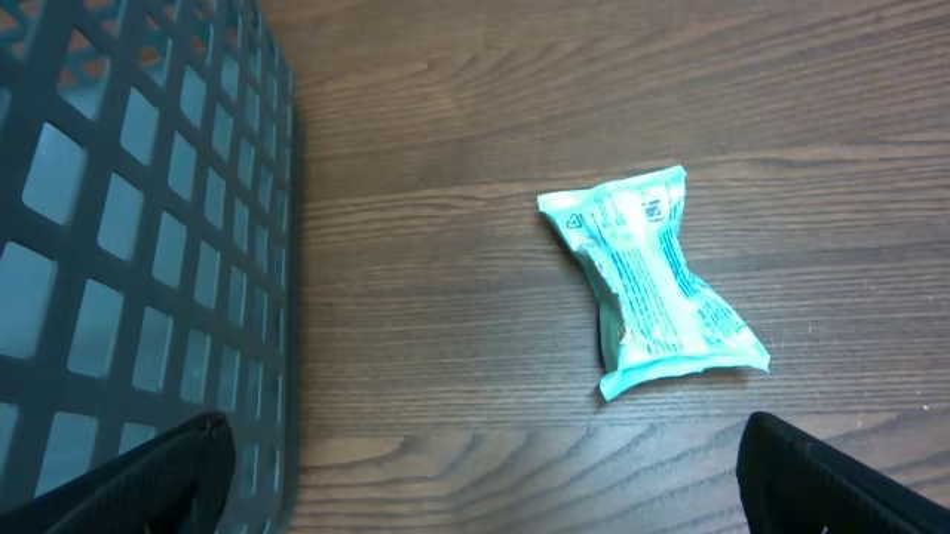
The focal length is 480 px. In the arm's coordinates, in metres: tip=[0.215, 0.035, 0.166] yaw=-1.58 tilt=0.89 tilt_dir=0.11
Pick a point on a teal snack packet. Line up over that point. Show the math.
Teal snack packet: pixel (674, 333)
Going straight down, the gripper lands at: (522, 468)
Offset right in the picture: about 0.078 m
Offset up in the picture: about 0.060 m
Picture right, in the arm's axes = (cos(yaw), sin(yaw)) = (cos(-1.58), sin(-1.58)) = (-0.009, -1.000)
Picture up, in the arm's axes = (-sin(yaw), cos(yaw)) = (1.000, -0.009)
Move = offset right * picture right + offset up * picture up = 0.078 * (-0.009, -1.000) + 0.060 * (1.000, -0.009) = (0.059, -0.079) m
Goal = tip + move = (0.215, 0.035) + (0.059, -0.079) = (0.274, -0.044) m
Distance to move = sqrt(0.059^2 + (-0.079)^2) = 0.099 m
Lined up to begin with (within 0.02 m)? 0.099 >= 0.02, so no
